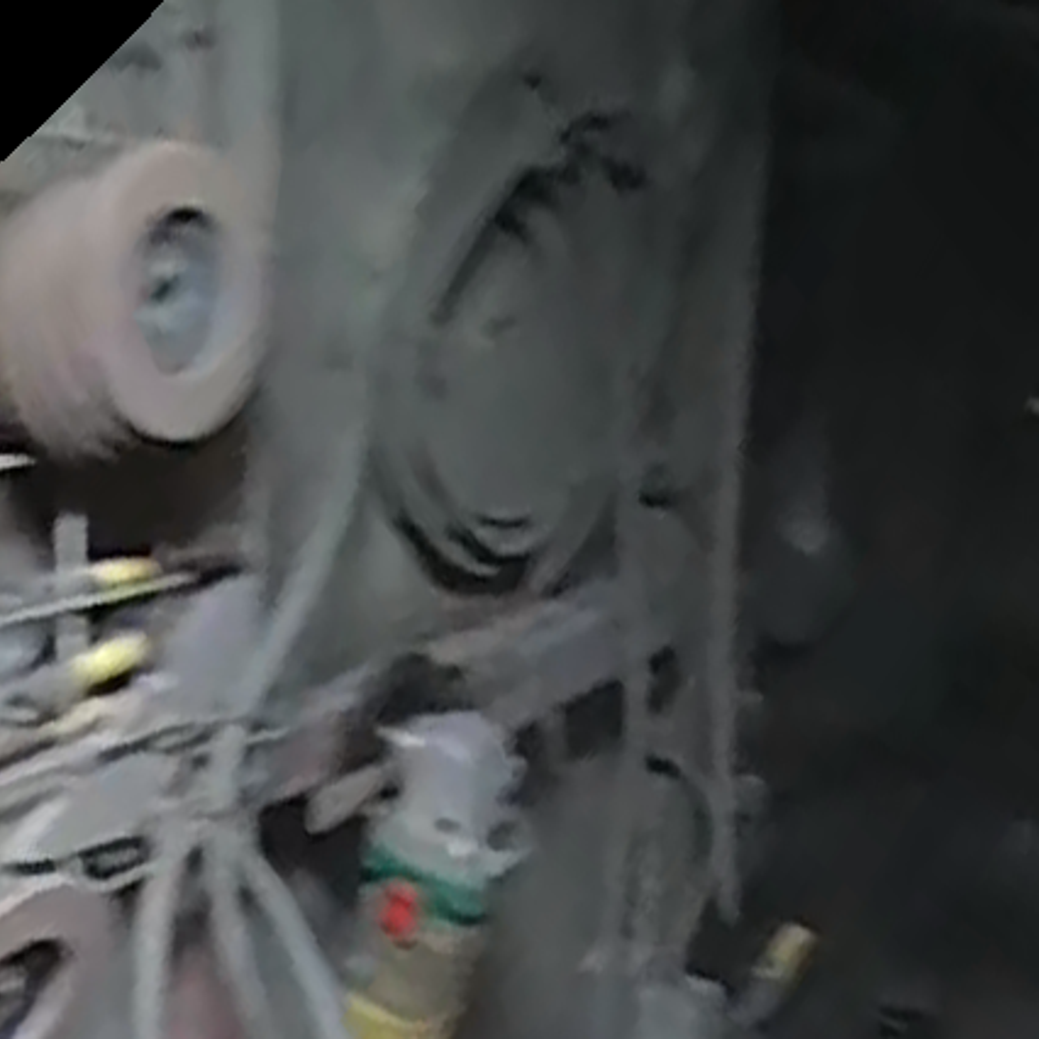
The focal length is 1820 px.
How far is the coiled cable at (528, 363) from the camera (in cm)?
116.4
